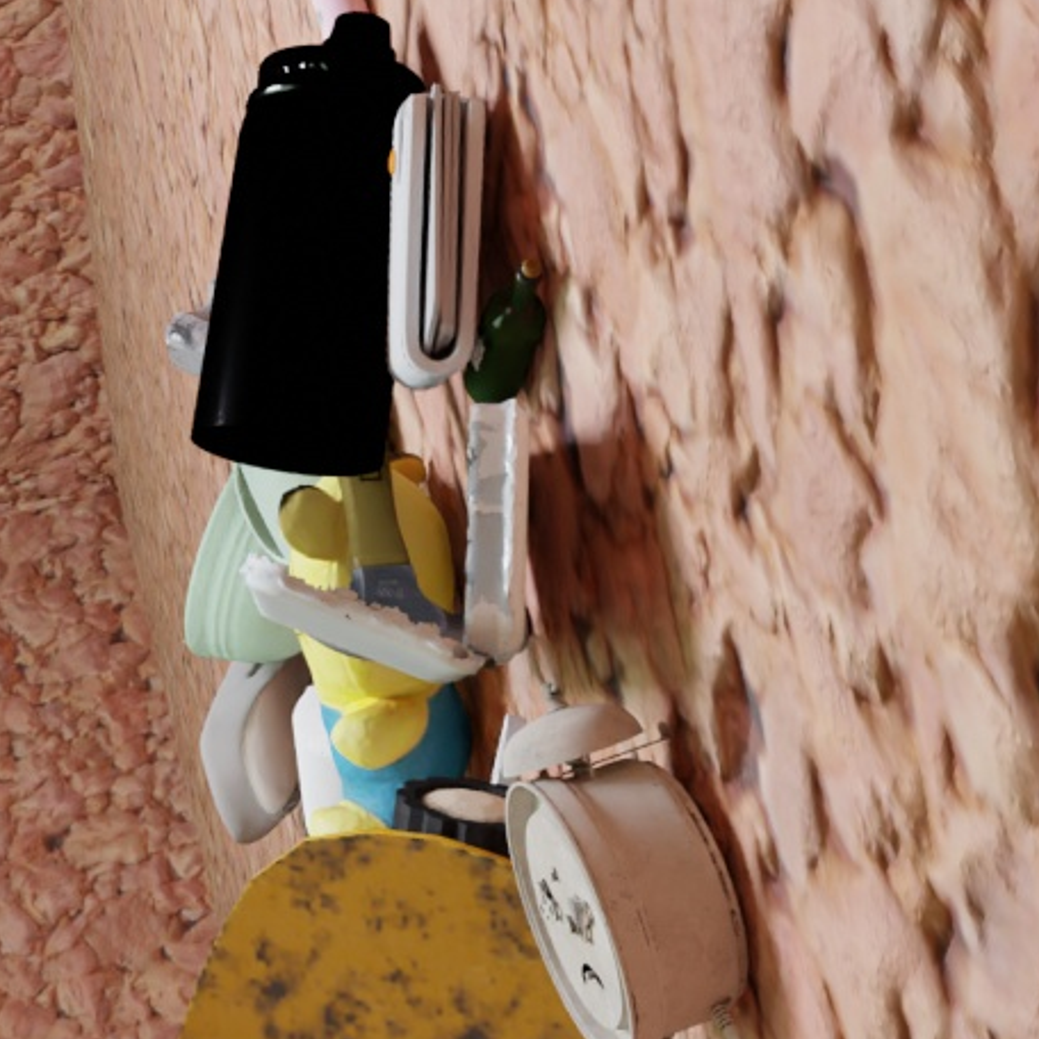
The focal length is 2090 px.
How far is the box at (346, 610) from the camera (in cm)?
81.8
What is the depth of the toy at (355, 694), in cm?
106.2
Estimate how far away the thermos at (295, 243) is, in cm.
93.8
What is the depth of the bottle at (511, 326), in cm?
82.9
